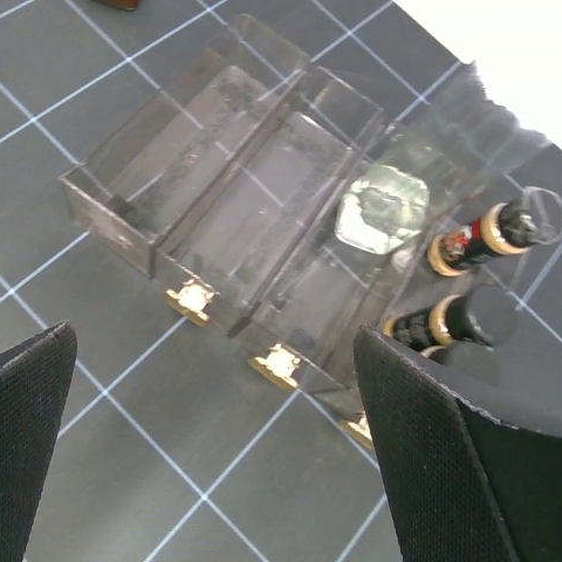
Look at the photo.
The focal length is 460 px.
In this image, the small black-capped bottle at x=468, y=357 sits on the gripper's right.
The fingertips would come level with the small black-capped bottle at x=468, y=357 after a forward move of six centimetres.
